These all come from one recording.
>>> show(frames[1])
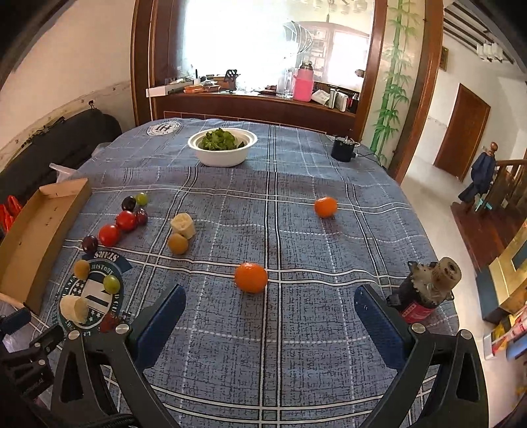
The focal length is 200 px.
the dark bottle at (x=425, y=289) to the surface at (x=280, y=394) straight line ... 18 cm.
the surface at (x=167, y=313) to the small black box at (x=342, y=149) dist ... 53 cm.
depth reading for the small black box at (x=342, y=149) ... 48 cm.
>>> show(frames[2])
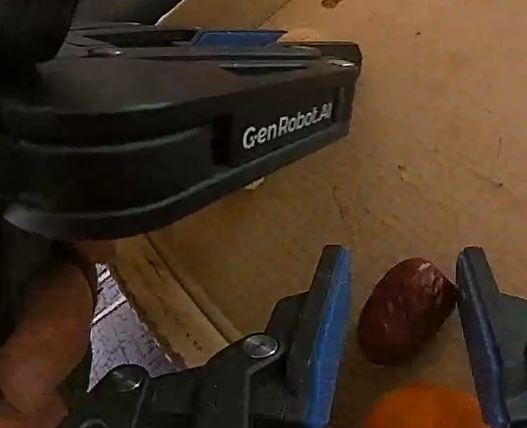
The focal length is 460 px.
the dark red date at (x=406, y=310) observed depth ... 11 cm.
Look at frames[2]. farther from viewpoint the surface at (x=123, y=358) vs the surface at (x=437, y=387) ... The surface at (x=123, y=358).
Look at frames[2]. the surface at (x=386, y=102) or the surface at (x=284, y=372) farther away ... The surface at (x=386, y=102).
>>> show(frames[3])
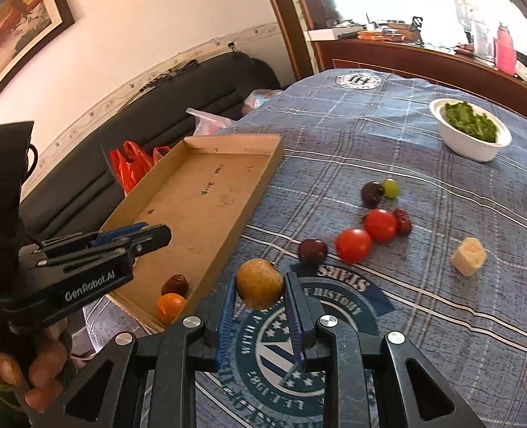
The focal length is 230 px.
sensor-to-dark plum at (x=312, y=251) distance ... 20 cm.
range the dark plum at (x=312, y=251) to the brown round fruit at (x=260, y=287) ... 10 cm.
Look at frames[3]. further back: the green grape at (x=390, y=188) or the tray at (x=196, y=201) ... The tray.
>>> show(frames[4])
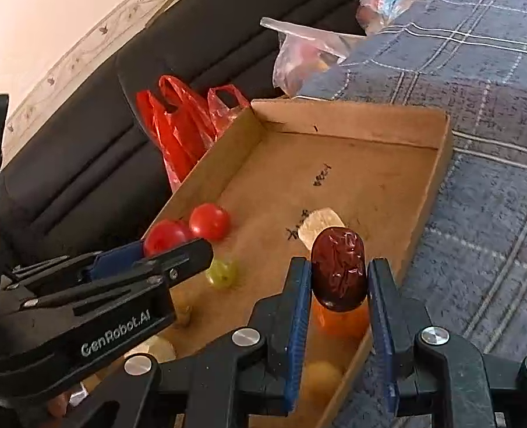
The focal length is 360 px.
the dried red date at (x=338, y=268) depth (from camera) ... 12 cm.
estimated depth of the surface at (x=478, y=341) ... 16 cm.
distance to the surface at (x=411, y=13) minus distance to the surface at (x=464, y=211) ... 17 cm.
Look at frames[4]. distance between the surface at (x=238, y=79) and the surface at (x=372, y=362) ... 99 cm.
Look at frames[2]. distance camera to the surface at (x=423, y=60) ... 17 cm.
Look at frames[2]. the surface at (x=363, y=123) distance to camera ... 17 cm.
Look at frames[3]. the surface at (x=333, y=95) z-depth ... 48 cm.
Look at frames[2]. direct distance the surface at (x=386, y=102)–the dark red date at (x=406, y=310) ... 9 cm.
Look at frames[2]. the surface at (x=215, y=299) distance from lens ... 16 cm.
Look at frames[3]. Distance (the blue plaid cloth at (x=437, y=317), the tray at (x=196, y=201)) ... 33 cm.
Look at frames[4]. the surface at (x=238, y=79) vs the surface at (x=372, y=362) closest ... The surface at (x=372, y=362).
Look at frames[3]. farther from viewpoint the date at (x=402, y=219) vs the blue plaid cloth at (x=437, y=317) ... The date.
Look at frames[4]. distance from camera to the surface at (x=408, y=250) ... 19 cm.
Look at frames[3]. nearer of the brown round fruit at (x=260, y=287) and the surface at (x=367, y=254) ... The brown round fruit at (x=260, y=287).
